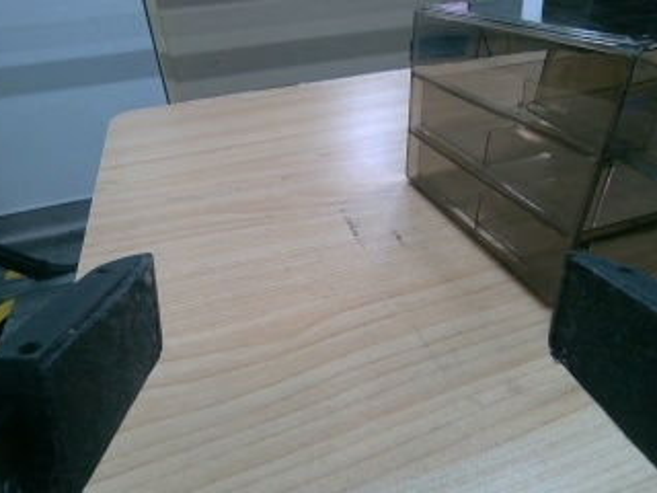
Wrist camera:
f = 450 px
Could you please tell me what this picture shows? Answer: It shows a light wooden tabletop with a transparent brownish drawer box on it, seen between two dark gripper fingers.
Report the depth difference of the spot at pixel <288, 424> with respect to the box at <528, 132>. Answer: Just about -3.0 cm.
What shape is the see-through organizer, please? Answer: Rectangular, like a box
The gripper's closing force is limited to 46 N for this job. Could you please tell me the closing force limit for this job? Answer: The closing force limit is 46 N.
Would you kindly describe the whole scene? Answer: A light wood-grain table fills most of the view, with a few dark scuff marks on its surface. A see-through, brown-tinted organizer with several compartments stands on the right, and two black gripper fingers reach in from the left and right edges. Behind the table are pale, grey and beige surfaces.
